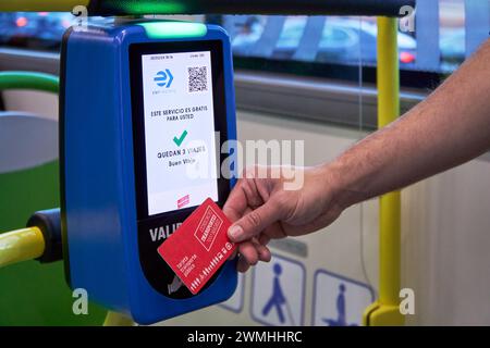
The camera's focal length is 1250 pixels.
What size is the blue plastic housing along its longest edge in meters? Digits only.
0.29
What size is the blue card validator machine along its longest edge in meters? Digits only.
0.29
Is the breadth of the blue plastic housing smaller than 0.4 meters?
yes
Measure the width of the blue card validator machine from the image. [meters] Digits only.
0.17
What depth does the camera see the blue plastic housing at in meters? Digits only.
1.20
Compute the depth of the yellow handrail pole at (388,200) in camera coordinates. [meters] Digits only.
1.73
